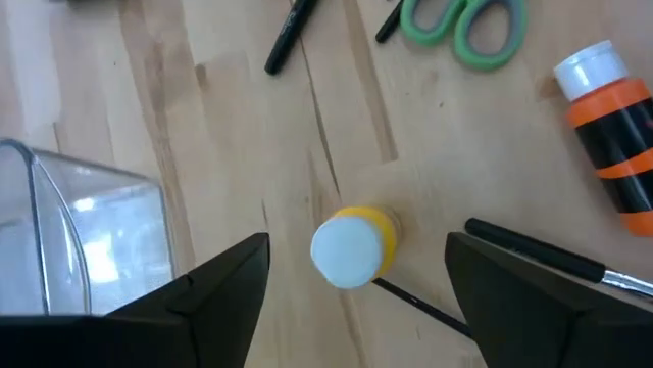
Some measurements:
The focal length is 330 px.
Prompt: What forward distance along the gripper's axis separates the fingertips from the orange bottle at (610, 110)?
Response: 2.6 inches.

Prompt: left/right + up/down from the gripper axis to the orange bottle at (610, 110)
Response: Right by 5.0 inches, up by 1.4 inches.

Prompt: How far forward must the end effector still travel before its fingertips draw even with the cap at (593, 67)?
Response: 3.1 inches.

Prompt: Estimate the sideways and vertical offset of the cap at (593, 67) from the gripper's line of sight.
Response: Right by 4.8 inches, up by 2.2 inches.

